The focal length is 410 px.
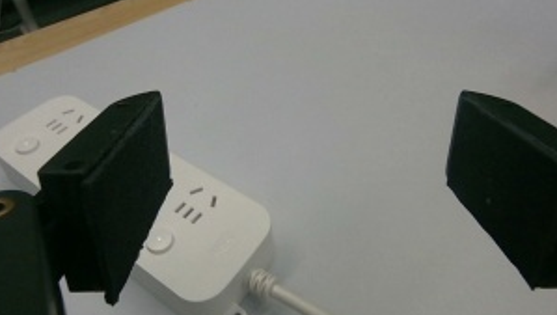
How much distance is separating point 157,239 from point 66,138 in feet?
0.355

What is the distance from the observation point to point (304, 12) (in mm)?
455

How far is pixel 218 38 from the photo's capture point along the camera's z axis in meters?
0.416

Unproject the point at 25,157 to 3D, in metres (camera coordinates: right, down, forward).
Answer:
(-0.164, 0.000, 0.262)

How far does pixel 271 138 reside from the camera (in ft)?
1.046

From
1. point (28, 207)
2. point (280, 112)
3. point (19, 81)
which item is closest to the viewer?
point (28, 207)

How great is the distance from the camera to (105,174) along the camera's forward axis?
0.249 feet

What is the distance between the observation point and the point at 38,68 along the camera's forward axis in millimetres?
382

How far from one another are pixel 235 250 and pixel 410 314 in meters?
0.104

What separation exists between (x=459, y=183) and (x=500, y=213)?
0.63 inches

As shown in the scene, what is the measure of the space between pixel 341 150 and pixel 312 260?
0.314 ft

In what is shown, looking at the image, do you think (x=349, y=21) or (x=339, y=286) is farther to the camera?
(x=349, y=21)

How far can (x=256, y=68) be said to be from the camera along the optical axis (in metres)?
0.381

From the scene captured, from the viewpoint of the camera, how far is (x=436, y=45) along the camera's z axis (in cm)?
40.8

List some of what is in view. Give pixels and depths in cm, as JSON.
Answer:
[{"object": "counter", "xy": [371, 68], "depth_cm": 38.2}]

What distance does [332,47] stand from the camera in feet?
1.332

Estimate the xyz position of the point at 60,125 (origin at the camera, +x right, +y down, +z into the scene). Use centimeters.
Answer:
(-15.3, -2.2, 28.2)

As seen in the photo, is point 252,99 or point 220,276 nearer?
point 220,276
